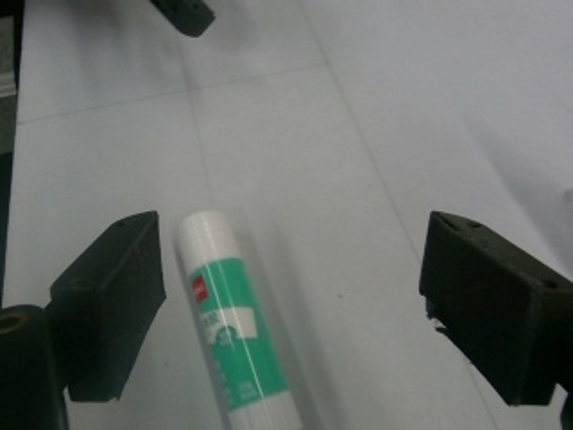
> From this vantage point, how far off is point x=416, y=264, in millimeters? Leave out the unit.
193
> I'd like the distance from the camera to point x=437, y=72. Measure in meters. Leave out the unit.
0.255
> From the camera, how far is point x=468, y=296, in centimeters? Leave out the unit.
8.6
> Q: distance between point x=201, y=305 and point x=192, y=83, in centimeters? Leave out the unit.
15.0
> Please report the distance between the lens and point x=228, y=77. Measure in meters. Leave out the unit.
0.246
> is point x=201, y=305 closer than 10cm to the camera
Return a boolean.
false
